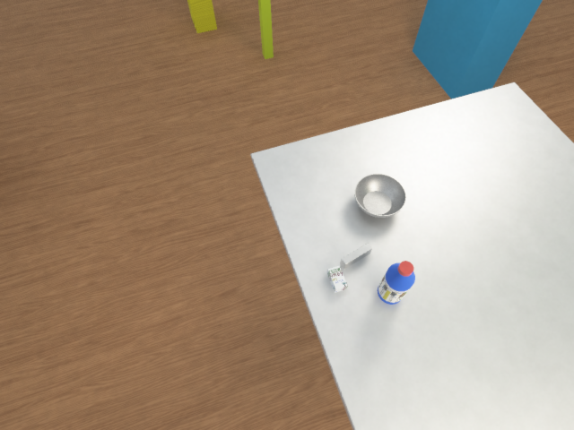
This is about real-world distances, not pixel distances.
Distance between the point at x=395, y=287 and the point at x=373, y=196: 320 mm
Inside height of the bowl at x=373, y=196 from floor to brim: 43 mm
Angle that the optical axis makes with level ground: 59 degrees
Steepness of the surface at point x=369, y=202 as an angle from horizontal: 1 degree
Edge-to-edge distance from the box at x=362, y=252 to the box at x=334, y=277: 12 mm
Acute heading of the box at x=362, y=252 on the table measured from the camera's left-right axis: 31 degrees
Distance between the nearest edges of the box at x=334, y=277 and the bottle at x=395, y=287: 75 mm
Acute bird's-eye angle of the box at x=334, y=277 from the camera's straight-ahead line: 16 degrees
